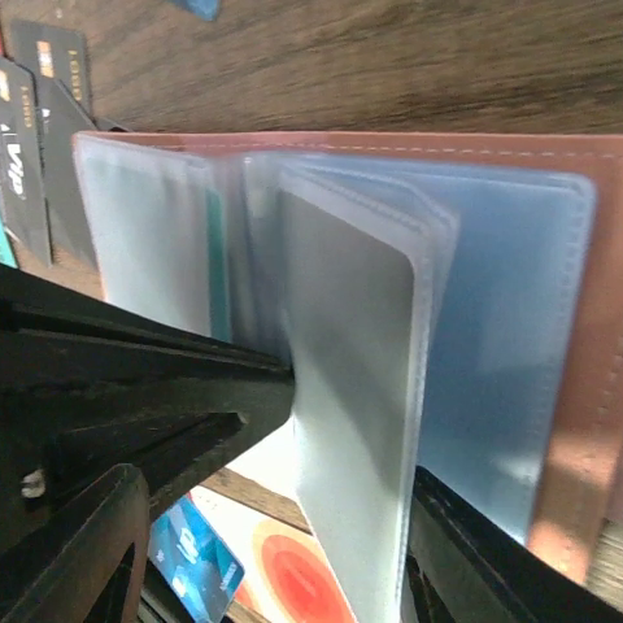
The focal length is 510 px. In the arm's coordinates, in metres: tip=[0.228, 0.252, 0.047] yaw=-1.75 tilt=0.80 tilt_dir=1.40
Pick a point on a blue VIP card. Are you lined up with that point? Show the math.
Blue VIP card: pixel (187, 550)
Where the gripper would land if lowered vertically: (338, 444)
Error right in the picture ≈ -0.090 m
Error up in the picture ≈ -0.126 m
Picture right, in the arm's axes = (cos(yaw), sin(yaw)) = (cos(-1.75), sin(-1.75)) = (-0.178, -0.984)
Picture up, in the arm's axes = (-sin(yaw), cos(yaw)) = (0.984, -0.178)
Move = error right * picture right + error up * picture up = -0.090 * (-0.178, -0.984) + (-0.126) * (0.984, -0.178) = (-0.108, 0.111) m
Goal = tip + move = (0.228, 0.252) + (-0.108, 0.111) = (0.120, 0.363) m
Distance to move = sqrt((-0.108)^2 + 0.111^2) = 0.155 m
Lined up (within 0.02 m)? 0.155 >= 0.02, so no
